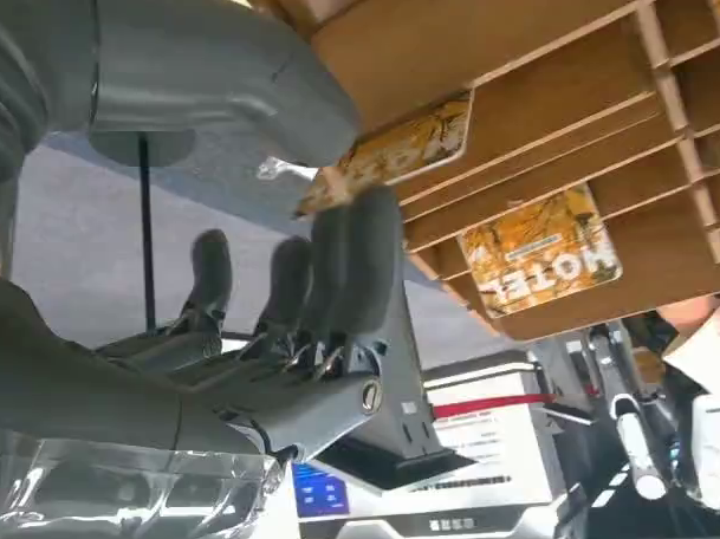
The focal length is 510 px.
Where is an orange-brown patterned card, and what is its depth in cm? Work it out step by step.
Location: (540, 253)
Edge pixels: (474, 278), (605, 228)
Apparent span = sqrt((605 - 474)^2 + (278 - 228)^2) = 140 px
True span: about 5.4 cm
Depth = focal length * true span / apparent span = 510 * 5.4 / 140 = 19.7 cm
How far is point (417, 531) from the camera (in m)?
5.937
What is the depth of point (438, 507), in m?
6.050
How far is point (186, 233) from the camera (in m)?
2.023
